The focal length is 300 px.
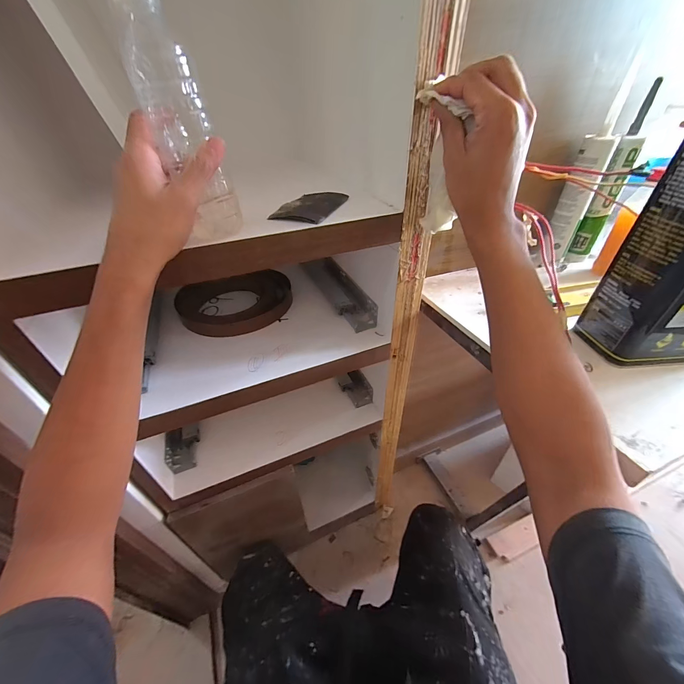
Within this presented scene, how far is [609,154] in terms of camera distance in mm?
491

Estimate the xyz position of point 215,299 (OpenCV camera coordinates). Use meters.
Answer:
(-0.267, -0.089, 0.635)

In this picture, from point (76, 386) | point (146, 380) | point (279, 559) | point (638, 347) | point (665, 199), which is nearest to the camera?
point (76, 386)

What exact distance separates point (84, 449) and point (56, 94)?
1.837ft

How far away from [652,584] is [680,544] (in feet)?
3.747

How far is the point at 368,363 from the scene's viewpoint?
1.748 ft

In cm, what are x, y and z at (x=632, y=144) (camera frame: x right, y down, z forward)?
(47.9, -32.5, 49.6)

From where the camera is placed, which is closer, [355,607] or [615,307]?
[615,307]

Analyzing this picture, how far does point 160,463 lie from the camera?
52.9 cm

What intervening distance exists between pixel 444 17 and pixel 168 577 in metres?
0.941

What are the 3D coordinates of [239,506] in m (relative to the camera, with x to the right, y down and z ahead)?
(-0.206, 0.332, 0.607)

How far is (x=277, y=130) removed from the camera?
53.2 centimetres

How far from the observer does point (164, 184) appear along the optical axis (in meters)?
0.259

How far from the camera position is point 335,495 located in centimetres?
109.7

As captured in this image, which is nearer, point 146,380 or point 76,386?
point 76,386

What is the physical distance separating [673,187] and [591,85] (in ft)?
1.017

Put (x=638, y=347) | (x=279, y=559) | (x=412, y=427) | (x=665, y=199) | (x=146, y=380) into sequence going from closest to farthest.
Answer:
1. (x=665, y=199)
2. (x=638, y=347)
3. (x=146, y=380)
4. (x=279, y=559)
5. (x=412, y=427)

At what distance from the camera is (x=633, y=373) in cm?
37.0

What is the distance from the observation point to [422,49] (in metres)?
0.289

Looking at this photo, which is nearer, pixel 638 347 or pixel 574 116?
pixel 638 347

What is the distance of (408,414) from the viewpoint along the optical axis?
42.43 inches

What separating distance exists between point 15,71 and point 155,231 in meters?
0.396

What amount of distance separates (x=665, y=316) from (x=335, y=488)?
3.373ft
